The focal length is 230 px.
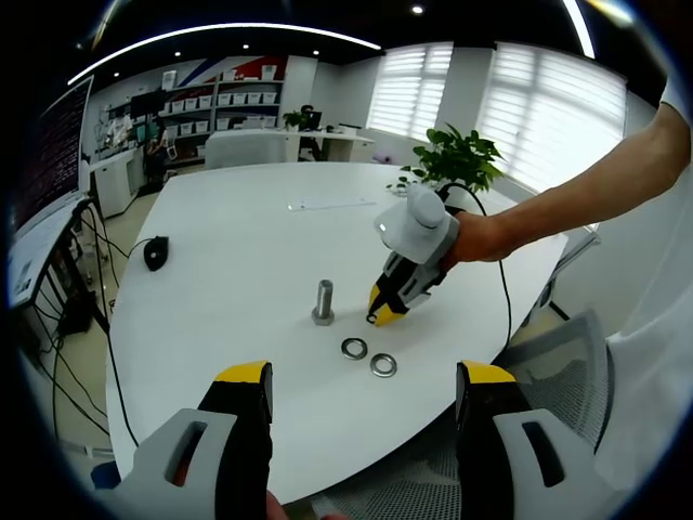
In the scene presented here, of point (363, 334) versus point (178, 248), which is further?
point (178, 248)

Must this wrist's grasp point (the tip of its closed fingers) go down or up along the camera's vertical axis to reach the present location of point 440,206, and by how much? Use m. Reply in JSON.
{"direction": "up", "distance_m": 0.115}

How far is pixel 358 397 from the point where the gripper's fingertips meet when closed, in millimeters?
159

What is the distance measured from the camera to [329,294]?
0.966ft

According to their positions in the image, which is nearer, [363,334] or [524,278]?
[363,334]

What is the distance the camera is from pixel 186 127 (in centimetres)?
292.2

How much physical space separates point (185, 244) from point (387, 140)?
391.5 centimetres

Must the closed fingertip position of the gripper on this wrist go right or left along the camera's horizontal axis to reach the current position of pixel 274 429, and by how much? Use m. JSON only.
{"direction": "left", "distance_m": 0.094}

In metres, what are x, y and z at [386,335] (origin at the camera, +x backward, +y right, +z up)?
(-0.325, 0.040, -0.103)

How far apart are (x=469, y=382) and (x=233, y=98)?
16.950ft

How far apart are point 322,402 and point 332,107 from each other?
6.011 meters

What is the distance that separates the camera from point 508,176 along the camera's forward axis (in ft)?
6.992

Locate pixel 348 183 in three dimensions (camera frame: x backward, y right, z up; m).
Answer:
(-0.909, -0.044, 0.339)

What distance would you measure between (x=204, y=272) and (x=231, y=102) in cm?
480.5

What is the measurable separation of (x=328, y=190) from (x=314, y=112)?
325.0 cm

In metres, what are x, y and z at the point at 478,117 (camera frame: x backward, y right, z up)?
(-2.182, 1.518, 1.881)

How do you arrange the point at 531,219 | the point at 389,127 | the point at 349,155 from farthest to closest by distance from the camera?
the point at 389,127, the point at 349,155, the point at 531,219

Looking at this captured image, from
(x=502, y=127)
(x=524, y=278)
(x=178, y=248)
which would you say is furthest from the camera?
(x=502, y=127)

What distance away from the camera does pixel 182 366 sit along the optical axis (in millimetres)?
207

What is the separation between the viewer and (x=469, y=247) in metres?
0.239

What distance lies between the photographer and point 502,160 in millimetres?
2123

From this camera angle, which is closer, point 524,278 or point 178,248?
point 178,248

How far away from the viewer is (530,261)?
66.3cm

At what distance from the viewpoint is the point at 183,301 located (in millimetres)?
287

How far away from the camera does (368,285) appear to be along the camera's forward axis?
1.349 feet

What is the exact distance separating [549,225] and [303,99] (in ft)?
16.959

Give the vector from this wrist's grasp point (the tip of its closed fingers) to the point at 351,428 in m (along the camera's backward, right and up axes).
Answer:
(-0.091, -0.012, -0.121)
